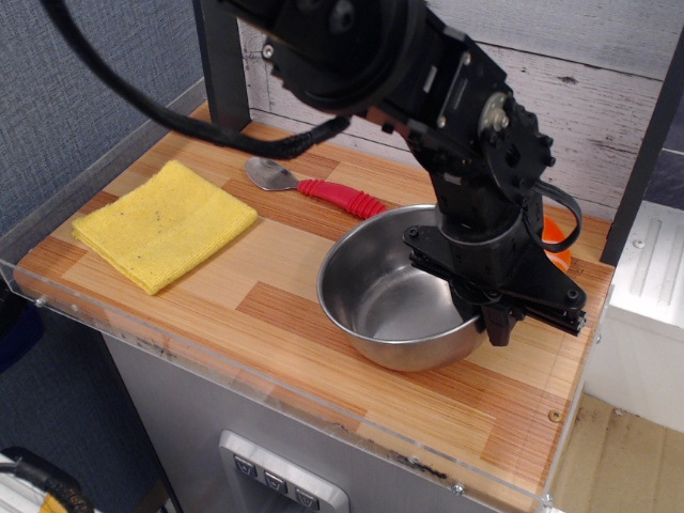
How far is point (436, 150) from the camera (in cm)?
24.8
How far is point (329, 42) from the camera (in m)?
0.169
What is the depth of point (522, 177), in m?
0.270
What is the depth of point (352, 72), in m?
0.178
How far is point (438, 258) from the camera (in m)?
0.344
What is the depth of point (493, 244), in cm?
29.0
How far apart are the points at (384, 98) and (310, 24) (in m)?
0.046
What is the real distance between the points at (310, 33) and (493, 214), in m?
0.145
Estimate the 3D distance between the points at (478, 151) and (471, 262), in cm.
8.6
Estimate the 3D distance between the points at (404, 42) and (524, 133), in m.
0.095
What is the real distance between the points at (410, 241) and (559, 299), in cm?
8.5
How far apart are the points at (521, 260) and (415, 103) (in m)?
0.144
